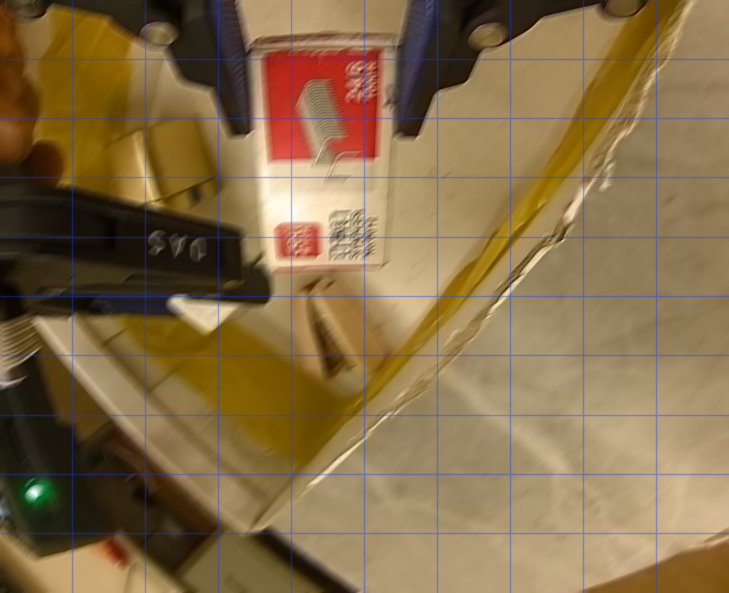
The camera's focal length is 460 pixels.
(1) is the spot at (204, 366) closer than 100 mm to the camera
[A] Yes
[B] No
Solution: B
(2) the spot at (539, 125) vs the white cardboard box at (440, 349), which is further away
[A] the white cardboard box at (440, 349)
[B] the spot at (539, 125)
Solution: B
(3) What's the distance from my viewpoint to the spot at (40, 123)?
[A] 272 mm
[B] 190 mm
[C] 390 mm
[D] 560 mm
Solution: B
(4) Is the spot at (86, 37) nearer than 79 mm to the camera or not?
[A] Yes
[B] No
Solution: B
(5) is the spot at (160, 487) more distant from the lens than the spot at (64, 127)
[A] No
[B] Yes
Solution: B
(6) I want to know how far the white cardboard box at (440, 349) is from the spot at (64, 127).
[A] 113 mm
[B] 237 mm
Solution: B
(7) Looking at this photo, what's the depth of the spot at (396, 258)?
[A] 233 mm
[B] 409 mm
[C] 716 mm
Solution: A
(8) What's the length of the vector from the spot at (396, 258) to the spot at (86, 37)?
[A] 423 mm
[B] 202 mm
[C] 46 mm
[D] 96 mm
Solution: B
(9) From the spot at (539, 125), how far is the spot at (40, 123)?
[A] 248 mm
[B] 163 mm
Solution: A
